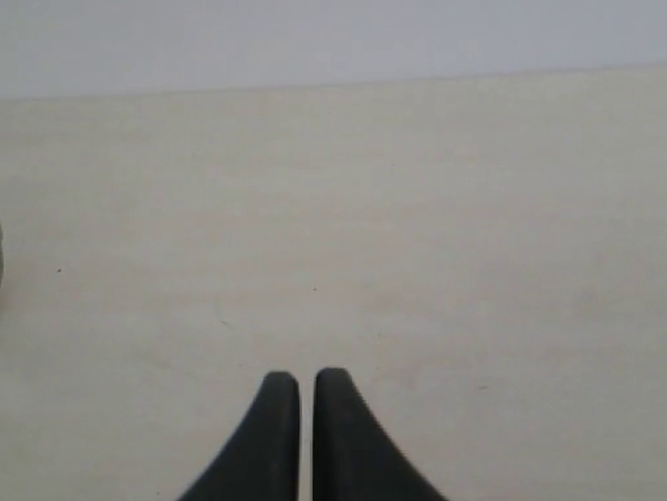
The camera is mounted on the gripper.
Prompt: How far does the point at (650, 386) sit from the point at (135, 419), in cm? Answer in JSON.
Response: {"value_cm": 26}

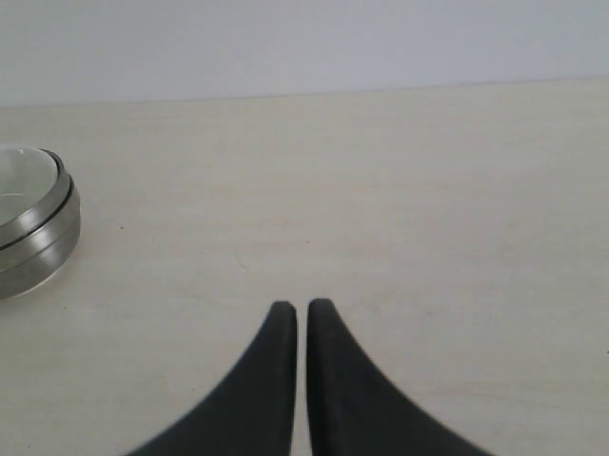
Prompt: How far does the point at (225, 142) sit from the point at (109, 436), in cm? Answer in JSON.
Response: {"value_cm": 36}

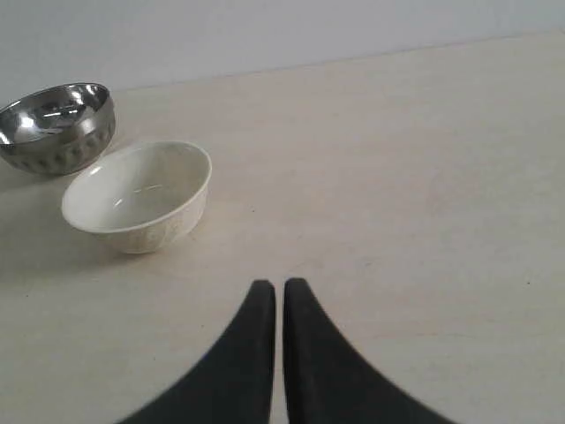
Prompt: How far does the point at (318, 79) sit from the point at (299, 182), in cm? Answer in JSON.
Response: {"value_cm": 23}

